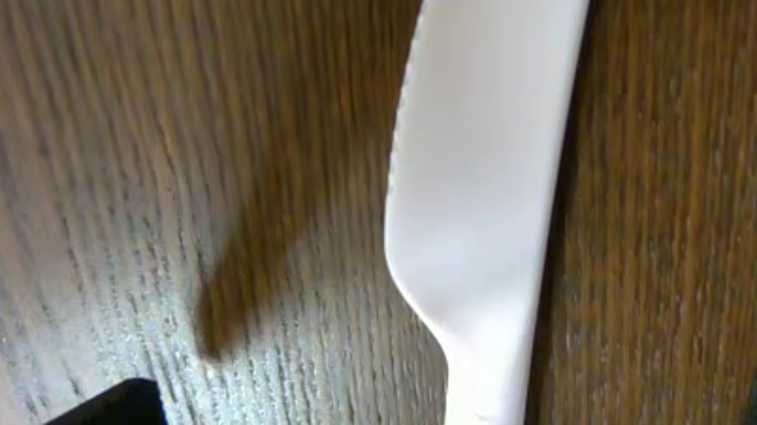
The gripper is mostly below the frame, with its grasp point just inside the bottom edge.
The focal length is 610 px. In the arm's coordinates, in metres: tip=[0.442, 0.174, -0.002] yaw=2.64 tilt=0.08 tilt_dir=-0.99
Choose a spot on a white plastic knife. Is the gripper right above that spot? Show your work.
White plastic knife: at (492, 57)
Where the gripper would land: (454, 396)
Error right in the image ≈ 0.005 m
Error up in the image ≈ 0.054 m
Image right, in the arm's axes = (cos(yaw), sin(yaw)) = (cos(2.64), sin(2.64)) = (-0.877, 0.481)
Image up, in the arm's axes = (-sin(yaw), cos(yaw)) = (-0.481, -0.877)
Move = error right * image right + error up * image up = 0.005 * (-0.877, 0.481) + 0.054 * (-0.481, -0.877) = (-0.030, -0.045) m
Target = tip + move = (0.442, 0.174) + (-0.030, -0.045) = (0.412, 0.129) m
Distance to move = sqrt((-0.030)^2 + (-0.045)^2) = 0.054 m
Lined up (within 0.02 m)? 0.054 >= 0.02, so no
